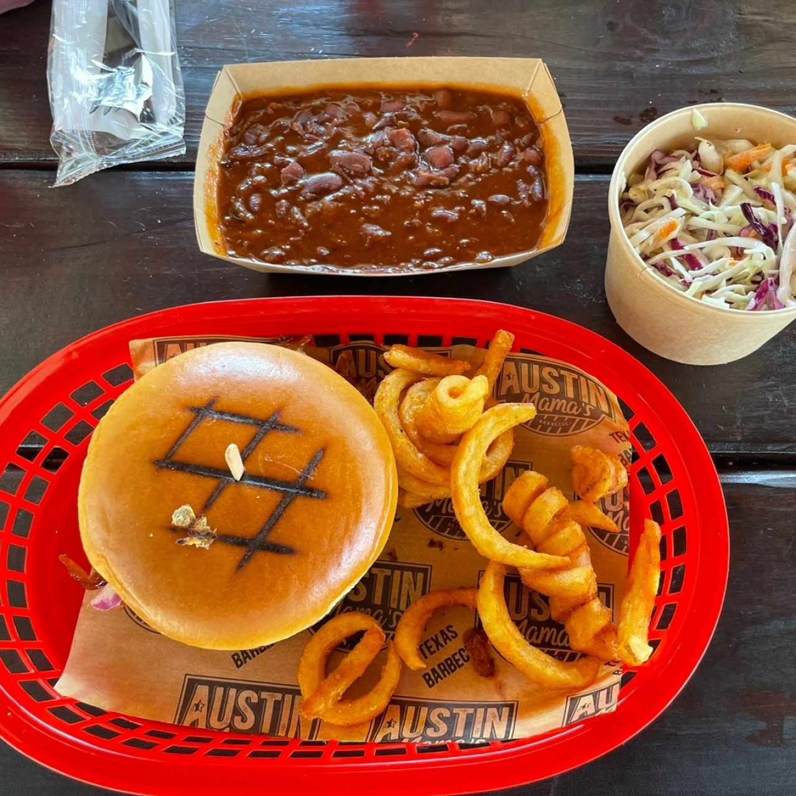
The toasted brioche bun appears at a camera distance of 35.8cm.
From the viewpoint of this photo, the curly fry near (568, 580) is 36.2cm away.
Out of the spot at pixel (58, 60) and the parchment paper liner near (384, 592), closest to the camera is the parchment paper liner near (384, 592).
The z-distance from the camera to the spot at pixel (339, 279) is 43.2cm.
